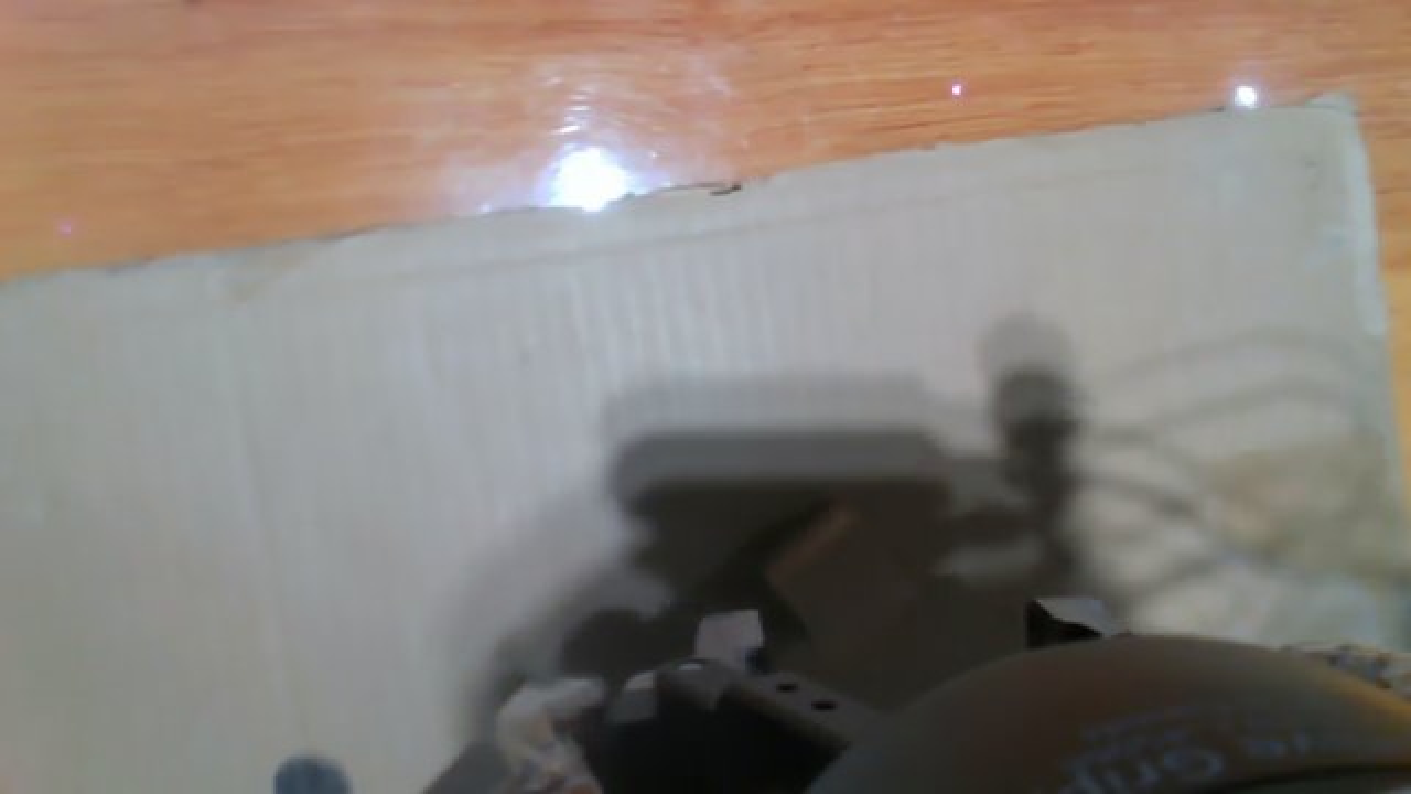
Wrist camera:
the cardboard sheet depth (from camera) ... 28.8 centimetres
